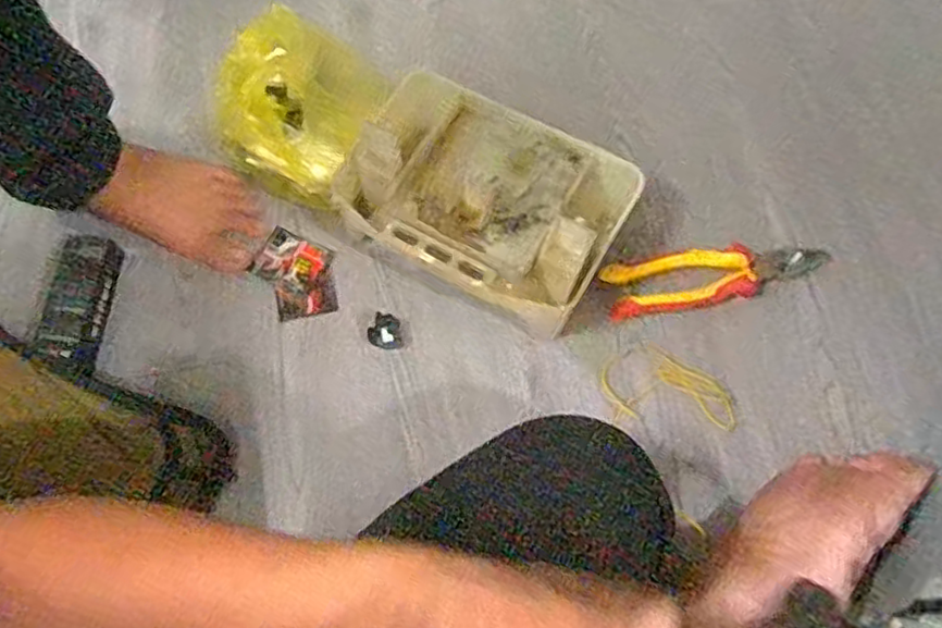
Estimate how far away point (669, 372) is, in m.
0.631
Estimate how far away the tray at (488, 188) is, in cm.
66.2
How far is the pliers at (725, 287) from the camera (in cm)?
64.3
